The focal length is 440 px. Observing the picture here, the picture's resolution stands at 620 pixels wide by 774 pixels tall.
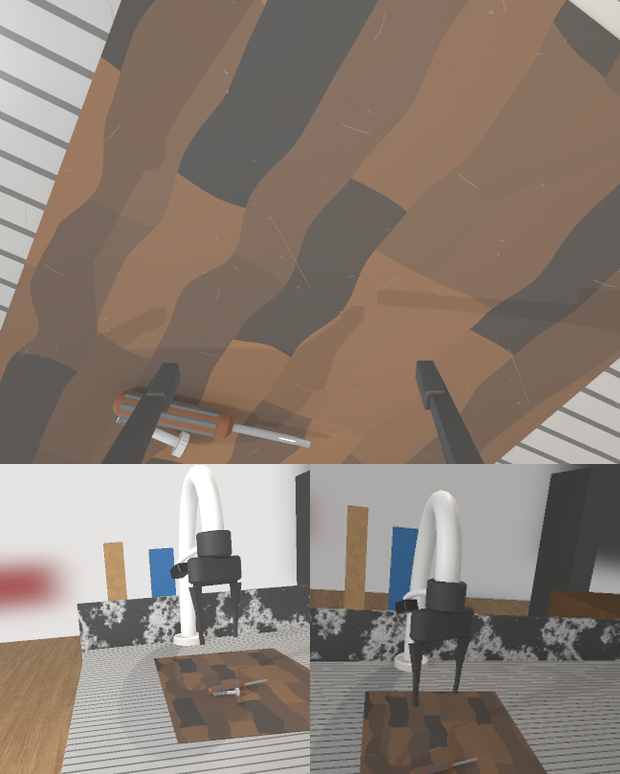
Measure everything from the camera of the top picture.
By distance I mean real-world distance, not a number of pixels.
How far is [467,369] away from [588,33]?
179 millimetres

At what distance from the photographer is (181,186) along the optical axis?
21.5 centimetres

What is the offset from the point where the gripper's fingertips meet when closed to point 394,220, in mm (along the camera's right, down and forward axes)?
(47, -60, 46)

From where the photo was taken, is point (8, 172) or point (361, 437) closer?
point (8, 172)

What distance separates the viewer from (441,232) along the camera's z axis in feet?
0.726

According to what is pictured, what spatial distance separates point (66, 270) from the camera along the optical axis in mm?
238

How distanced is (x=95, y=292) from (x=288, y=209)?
0.118 m

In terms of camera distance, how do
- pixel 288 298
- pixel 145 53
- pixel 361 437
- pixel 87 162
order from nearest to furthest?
pixel 145 53
pixel 87 162
pixel 288 298
pixel 361 437

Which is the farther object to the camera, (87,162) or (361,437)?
(361,437)

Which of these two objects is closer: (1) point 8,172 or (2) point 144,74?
(2) point 144,74

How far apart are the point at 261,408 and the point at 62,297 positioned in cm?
13.3

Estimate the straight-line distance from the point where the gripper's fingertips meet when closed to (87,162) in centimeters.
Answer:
13.8

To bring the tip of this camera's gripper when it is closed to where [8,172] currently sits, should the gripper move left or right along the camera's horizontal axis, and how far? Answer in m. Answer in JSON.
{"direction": "left", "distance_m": 0.142}

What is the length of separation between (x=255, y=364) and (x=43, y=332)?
12.4 cm

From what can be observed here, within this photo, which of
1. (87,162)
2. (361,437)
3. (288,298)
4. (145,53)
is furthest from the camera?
(361,437)

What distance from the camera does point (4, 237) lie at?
232 mm

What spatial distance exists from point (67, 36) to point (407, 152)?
15.6 centimetres

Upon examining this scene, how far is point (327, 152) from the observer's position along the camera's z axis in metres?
0.206

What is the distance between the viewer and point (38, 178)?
0.217m

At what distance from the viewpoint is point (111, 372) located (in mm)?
267

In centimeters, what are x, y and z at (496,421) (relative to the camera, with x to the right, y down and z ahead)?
(11.5, 11.8, 27.5)

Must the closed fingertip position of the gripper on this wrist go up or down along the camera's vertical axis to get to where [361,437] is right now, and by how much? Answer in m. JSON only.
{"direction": "down", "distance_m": 0.078}

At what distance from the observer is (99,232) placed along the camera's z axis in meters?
0.227

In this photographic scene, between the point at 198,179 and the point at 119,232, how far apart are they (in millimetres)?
52

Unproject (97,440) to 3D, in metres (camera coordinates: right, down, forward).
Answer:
(-0.139, 0.138, 0.293)

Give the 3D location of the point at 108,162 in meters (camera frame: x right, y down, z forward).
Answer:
(-0.095, -0.033, 0.211)

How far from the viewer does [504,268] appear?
0.229m
